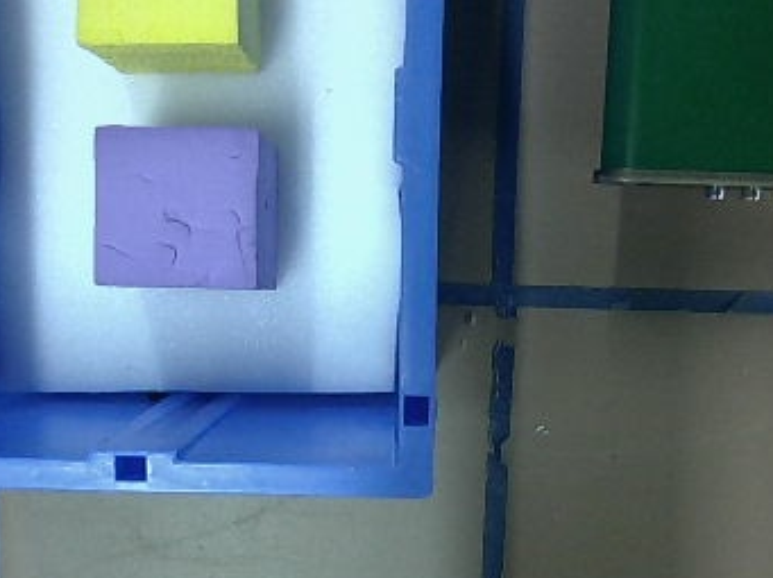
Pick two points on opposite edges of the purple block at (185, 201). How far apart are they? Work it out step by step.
Actual span ≈ 5.8 cm
Edge pixels: (185, 128), (185, 286)
Apparent span = 286 - 128 = 158 px
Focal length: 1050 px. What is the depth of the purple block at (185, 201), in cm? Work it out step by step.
Distance from the camera = focal length × actual span / apparent span = 1050 × 5.8 / 158 = 38.5 cm
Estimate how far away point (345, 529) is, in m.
0.496
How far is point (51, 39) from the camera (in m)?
0.436
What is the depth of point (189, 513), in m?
0.498
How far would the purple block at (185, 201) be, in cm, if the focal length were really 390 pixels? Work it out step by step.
Distance from the camera = focal length × actual span / apparent span = 390 × 5.8 / 158 = 14.3 cm
